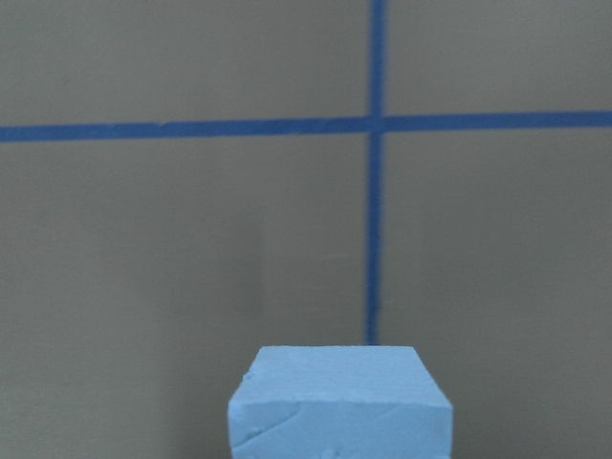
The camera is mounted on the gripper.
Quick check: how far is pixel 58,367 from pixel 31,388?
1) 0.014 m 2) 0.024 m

2

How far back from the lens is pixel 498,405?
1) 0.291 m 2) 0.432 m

1

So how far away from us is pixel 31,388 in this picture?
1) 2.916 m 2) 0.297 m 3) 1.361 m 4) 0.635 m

2

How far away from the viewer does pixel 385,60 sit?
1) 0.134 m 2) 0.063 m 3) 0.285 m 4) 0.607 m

3

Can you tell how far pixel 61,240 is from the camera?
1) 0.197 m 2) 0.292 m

2

